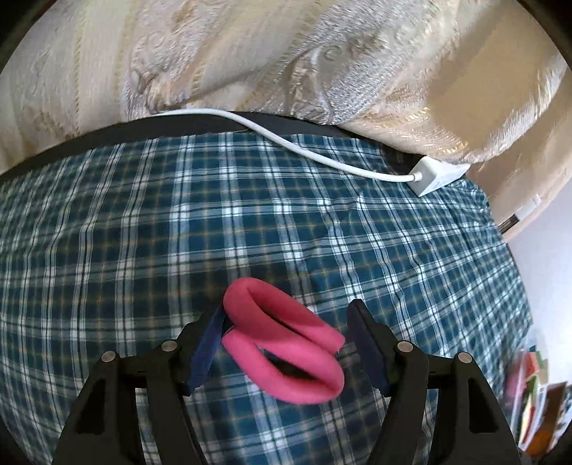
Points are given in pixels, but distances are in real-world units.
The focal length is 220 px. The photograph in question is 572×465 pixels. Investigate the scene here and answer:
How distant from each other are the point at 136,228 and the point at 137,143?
0.108 meters

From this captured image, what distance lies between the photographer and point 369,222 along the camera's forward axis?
0.616ft

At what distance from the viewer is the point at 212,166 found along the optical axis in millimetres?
178

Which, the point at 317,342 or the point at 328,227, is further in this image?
the point at 328,227

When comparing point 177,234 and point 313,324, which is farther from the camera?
point 177,234

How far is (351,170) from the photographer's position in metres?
0.199

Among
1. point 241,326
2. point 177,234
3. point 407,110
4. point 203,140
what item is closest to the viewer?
point 241,326

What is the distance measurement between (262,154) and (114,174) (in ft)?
0.465

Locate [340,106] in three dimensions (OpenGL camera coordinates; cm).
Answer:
(5.4, 12.7, -19.3)

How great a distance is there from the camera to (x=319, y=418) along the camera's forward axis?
0.096 meters

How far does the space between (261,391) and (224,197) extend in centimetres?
13.6

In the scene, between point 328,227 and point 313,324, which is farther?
point 328,227

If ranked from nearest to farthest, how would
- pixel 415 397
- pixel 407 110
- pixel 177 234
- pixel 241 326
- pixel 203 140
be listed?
pixel 415 397
pixel 241 326
pixel 177 234
pixel 203 140
pixel 407 110

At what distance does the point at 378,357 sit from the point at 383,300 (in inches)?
3.47

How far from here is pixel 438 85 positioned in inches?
7.88

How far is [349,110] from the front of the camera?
0.199 metres

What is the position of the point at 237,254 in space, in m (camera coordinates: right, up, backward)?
(-0.031, -0.014, -0.142)

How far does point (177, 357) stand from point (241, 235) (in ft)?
0.314

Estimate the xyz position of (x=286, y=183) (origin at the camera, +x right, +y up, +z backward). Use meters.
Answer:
(0.000, 0.042, -0.187)

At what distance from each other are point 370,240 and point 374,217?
1.15 inches

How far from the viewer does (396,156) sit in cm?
26.5

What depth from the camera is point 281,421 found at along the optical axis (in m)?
0.092

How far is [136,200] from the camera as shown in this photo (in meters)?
0.143
